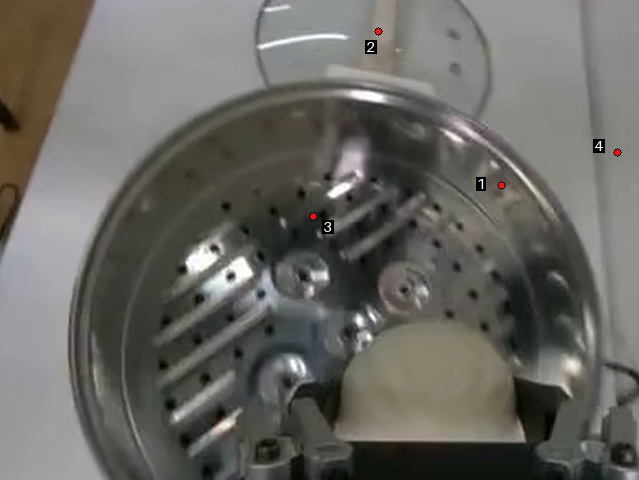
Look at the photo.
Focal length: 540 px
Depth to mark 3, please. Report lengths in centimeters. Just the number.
40.8
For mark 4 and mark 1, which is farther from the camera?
mark 4
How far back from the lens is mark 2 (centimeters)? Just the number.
58.7
